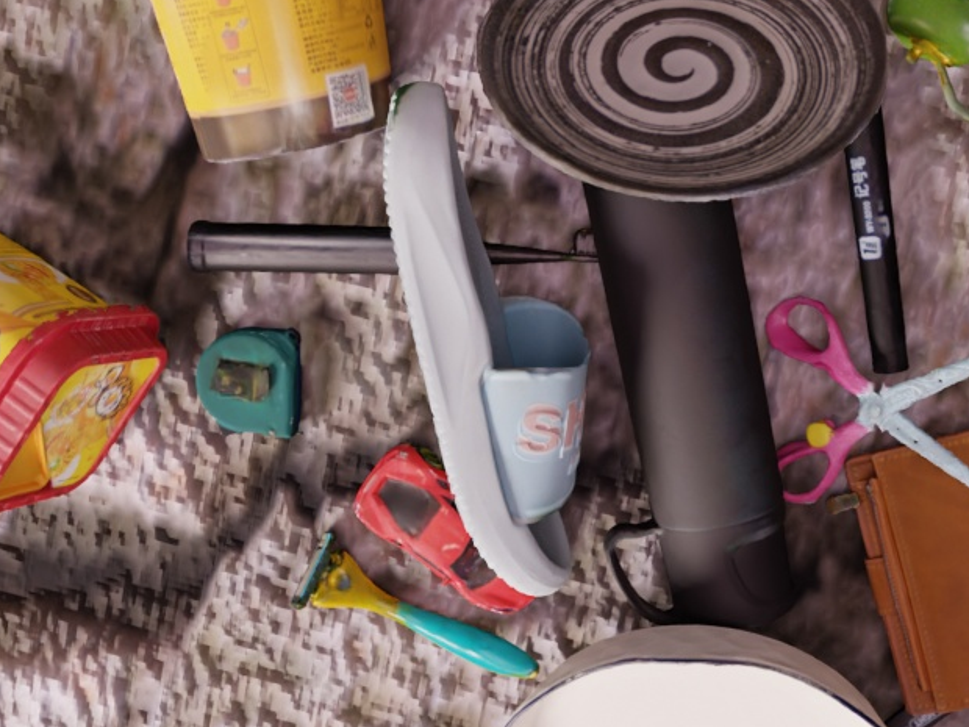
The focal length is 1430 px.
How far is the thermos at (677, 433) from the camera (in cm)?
67.8
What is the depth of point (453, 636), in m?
0.73
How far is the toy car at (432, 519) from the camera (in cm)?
73.0
